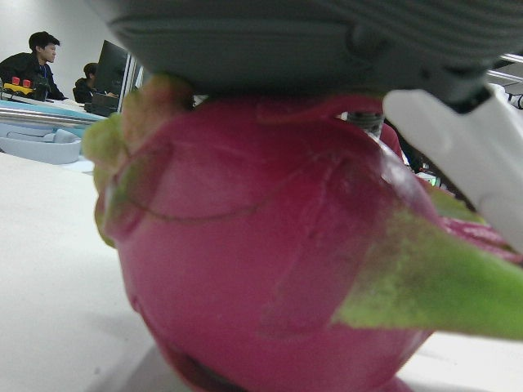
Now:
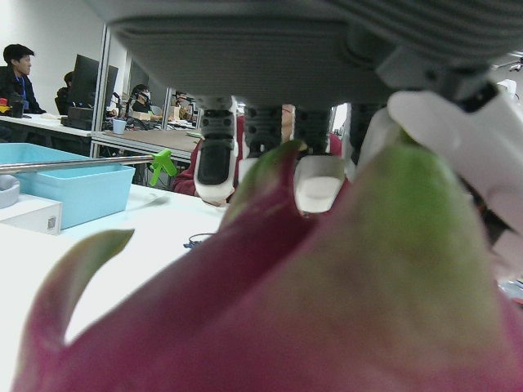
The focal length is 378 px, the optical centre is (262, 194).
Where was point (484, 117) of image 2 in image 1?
moved
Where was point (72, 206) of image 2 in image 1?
hidden
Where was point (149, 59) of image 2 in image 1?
on the gripper
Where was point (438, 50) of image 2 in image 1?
on the gripper
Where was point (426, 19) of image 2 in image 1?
on the gripper
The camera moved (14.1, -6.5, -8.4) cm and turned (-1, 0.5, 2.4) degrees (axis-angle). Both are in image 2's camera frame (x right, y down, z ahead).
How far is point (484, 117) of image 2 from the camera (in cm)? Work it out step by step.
Match in image 1: it moved, so can't triangulate
Depth by eye ≈ 7.7 cm
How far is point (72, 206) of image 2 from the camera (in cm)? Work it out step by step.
Match in image 1: hidden, so can't triangulate
Depth by eye ≈ 76.7 cm
